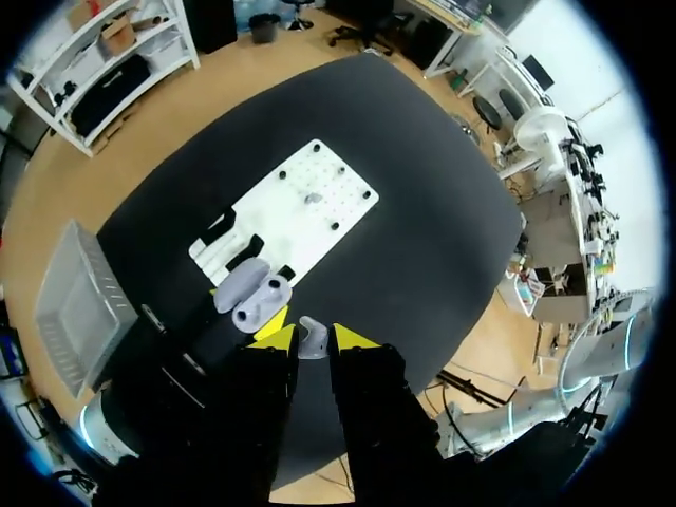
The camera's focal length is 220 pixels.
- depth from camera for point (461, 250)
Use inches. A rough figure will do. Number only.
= 16
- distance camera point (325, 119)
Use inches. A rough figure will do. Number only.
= 15
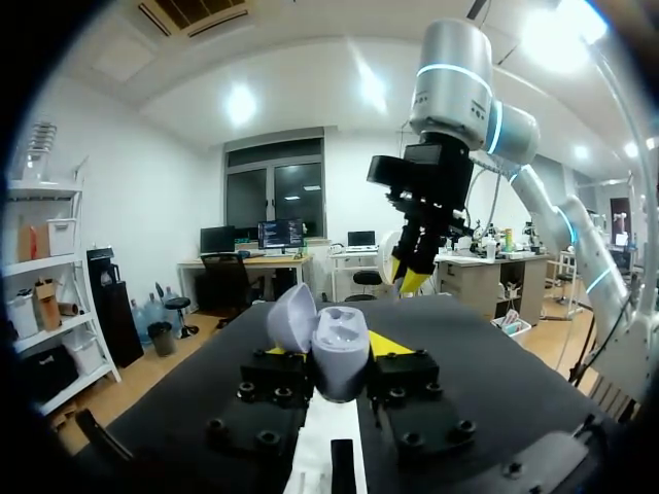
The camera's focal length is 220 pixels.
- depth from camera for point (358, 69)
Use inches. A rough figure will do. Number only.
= 59
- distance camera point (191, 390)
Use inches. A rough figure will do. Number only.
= 9
